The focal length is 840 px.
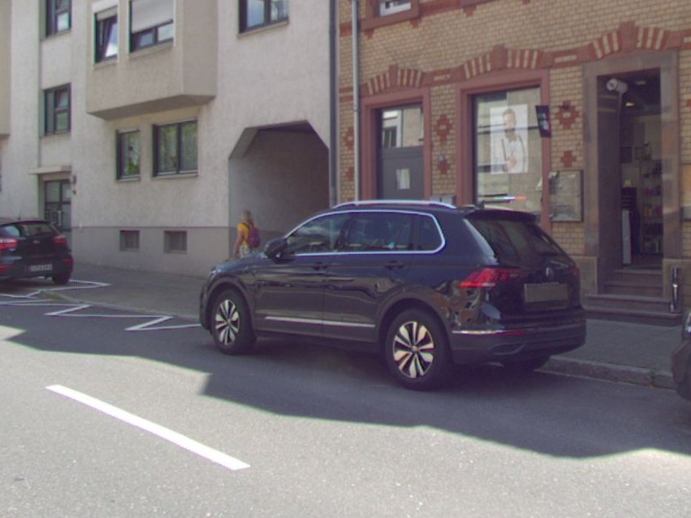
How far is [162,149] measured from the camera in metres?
20.2

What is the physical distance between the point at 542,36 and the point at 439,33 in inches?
77.4

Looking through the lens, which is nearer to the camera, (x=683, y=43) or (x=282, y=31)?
(x=683, y=43)

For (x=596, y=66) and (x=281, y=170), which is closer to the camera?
(x=596, y=66)

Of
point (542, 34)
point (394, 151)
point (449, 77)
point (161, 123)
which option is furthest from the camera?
point (161, 123)

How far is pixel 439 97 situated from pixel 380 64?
1482 millimetres

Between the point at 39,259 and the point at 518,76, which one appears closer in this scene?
the point at 518,76

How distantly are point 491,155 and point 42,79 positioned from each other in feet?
54.9

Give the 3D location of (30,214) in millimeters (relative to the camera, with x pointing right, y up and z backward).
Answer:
(-9072, 1308, -25176)

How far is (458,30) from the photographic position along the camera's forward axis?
12787mm

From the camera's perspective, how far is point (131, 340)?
1218 cm

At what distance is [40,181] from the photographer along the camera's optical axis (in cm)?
2389

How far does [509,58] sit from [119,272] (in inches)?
492

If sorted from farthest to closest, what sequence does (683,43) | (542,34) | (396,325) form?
1. (542,34)
2. (683,43)
3. (396,325)

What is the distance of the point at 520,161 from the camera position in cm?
1230

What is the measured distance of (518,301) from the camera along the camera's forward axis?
23.2ft

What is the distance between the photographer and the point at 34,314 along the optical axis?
15.9 meters

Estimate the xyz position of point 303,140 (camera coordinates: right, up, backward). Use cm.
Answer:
(-85, 239, -1727)

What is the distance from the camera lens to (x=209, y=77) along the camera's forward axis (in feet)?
58.8

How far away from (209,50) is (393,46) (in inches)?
218

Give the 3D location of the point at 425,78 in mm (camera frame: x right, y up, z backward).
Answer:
(1310, 2841, -13349)

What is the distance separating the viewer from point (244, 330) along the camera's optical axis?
8987mm

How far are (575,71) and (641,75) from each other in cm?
102
